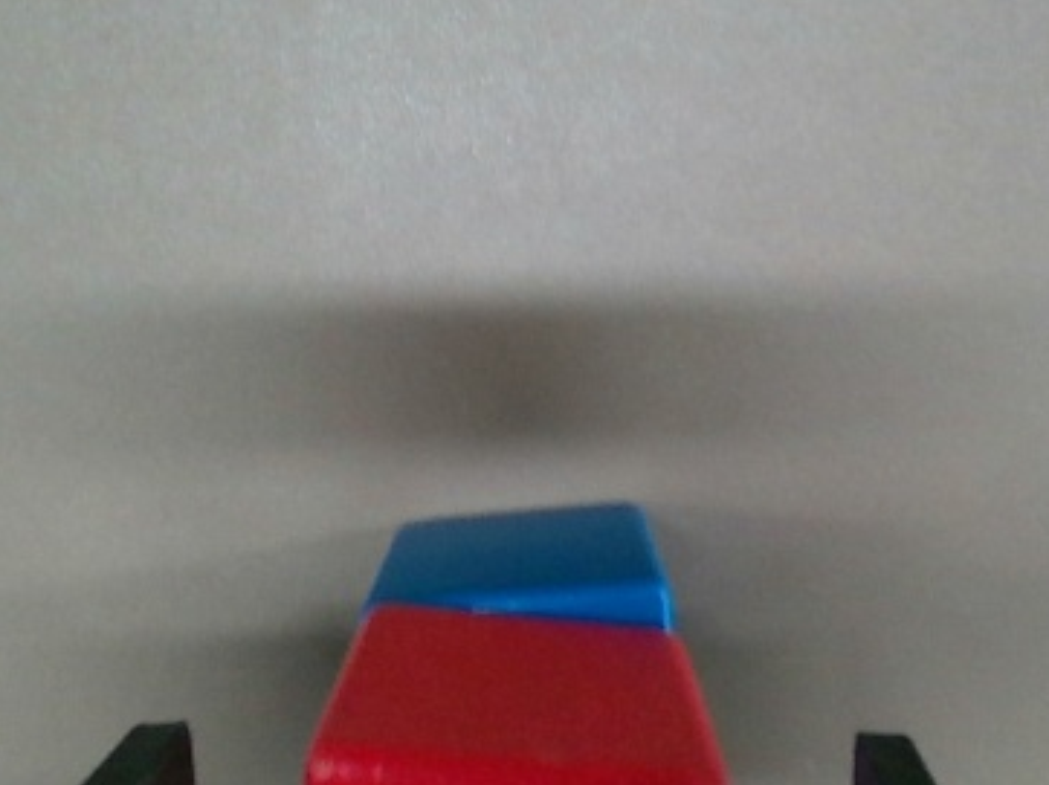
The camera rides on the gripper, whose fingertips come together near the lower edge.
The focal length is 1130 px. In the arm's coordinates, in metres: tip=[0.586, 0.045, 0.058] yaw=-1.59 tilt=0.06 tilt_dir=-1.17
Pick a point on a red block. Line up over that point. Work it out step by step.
Red block: at (514, 780)
Going straight down, the gripper lands at: (533, 757)
Offset right in the image ≈ -0.002 m
Offset up in the image ≈ 0.013 m (measured in the arm's xy plane; from this camera angle, the point appears below the landing spot)
Image right, in the arm's axes = (cos(yaw), sin(yaw)) = (cos(-1.59), sin(-1.59)) = (-0.019, -1.000)
Image up, in the arm's axes = (-sin(yaw), cos(yaw)) = (1.000, -0.019)
Move = offset right · image right + offset up · image up = -0.002 · (-0.019, -1.000) + 0.013 · (1.000, -0.019) = (0.013, 0.002) m
Goal = tip + move = (0.586, 0.045) + (0.013, 0.002) = (0.599, 0.047) m
Distance to move = √(0.013² + 0.002²) = 0.013 m
Lined up before the move (within 0.02 m)? 0.013 < 0.02, so yes
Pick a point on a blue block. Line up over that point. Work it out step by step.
Blue block: at (557, 563)
Going straight down, the gripper lands at: (533, 757)
Offset right in the image ≈ 0.005 m
Offset up in the image ≈ 0.020 m
Image right, in the arm's axes = (cos(yaw), sin(yaw)) = (cos(-1.59), sin(-1.59)) = (-0.019, -1.000)
Image up, in the arm's axes = (-sin(yaw), cos(yaw)) = (1.000, -0.019)
Move = offset right · image right + offset up · image up = 0.005 · (-0.019, -1.000) + 0.020 · (1.000, -0.019) = (0.020, -0.005) m
Goal = tip + move = (0.586, 0.045) + (0.020, -0.005) = (0.606, 0.040) m
Distance to move = √(0.020² + (-0.005)²) = 0.021 m
Lined up before the move (within 0.02 m)? 0.021 ≥ 0.02, so no
